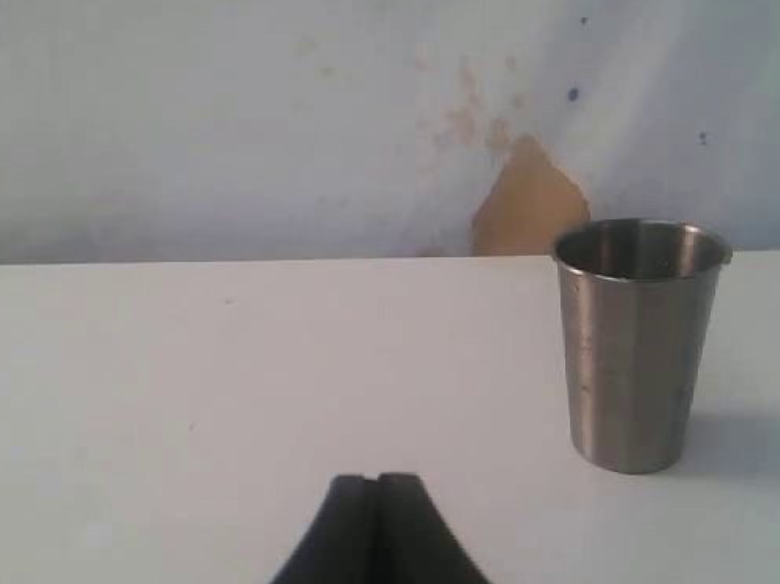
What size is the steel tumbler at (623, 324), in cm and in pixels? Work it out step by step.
True span ≈ 13.8 cm
Endpoints: (589, 460), (650, 221)
Span in the image = √((650 - 589)² + (460 - 221)²) = 247 px
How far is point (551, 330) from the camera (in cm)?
58.6
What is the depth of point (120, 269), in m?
0.77
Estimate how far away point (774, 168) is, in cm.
69.9
